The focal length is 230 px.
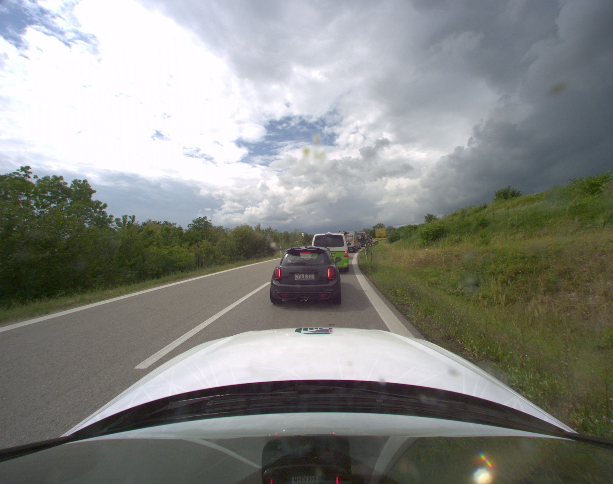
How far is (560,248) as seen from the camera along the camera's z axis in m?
6.89

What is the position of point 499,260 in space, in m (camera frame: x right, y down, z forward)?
(6.77, 0.70, 8.23)

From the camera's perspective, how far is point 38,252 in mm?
9128

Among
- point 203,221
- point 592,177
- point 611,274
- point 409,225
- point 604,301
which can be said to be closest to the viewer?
point 604,301

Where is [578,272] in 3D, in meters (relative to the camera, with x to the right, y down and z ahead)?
(6.65, 0.78, 5.69)

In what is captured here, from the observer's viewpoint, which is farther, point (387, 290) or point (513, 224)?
point (513, 224)

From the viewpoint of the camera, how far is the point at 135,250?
611 inches

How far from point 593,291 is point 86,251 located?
60.8 ft

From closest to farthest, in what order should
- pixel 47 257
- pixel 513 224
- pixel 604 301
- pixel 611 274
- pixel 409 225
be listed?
pixel 604 301
pixel 611 274
pixel 47 257
pixel 513 224
pixel 409 225

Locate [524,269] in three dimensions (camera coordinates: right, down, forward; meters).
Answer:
(6.52, 0.87, 6.99)

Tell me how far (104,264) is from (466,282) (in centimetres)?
1729

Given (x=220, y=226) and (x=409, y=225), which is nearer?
(x=409, y=225)

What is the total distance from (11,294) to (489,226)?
89.3ft

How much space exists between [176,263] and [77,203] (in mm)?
7867

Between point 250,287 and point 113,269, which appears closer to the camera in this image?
point 250,287

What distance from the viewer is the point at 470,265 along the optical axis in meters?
7.97

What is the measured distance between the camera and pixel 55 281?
9.57 meters

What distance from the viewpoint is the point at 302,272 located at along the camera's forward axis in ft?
17.9

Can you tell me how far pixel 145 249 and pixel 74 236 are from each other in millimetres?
5897

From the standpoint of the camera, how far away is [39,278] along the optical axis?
30.7ft

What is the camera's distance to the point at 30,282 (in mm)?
8915

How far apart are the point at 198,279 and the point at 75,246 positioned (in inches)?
228

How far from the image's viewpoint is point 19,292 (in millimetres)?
8649
